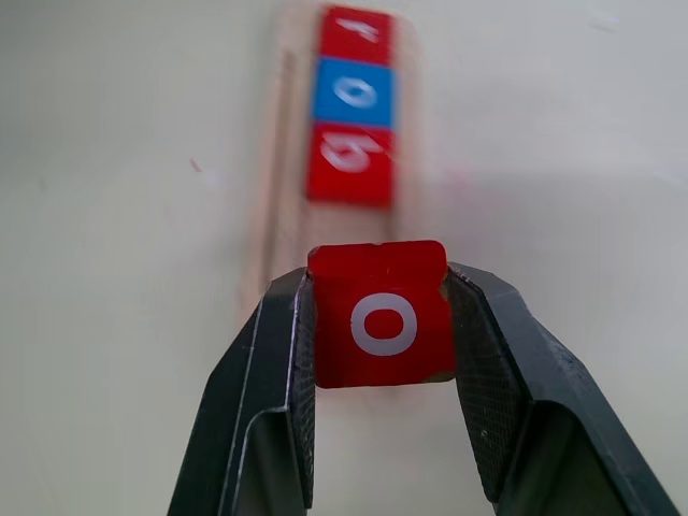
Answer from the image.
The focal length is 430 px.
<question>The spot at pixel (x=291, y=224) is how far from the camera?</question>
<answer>14.8 centimeters</answer>
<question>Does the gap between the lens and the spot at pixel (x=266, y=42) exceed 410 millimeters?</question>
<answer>no</answer>
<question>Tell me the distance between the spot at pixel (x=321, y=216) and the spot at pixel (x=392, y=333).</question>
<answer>6.5 centimeters</answer>
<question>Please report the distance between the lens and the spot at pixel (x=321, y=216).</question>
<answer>14.9 centimeters</answer>
